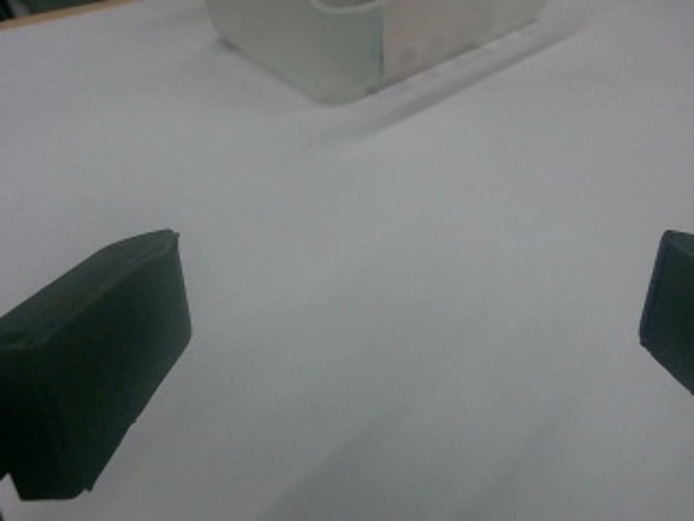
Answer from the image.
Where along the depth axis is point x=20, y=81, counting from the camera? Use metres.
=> 0.284 metres.
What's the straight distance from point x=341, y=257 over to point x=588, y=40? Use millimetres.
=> 282 millimetres.
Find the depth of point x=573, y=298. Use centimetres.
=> 16.8 centimetres.
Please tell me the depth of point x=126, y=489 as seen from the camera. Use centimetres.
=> 12.8 centimetres.
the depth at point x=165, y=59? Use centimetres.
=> 30.4 centimetres.
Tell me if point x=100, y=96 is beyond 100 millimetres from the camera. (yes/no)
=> Yes.
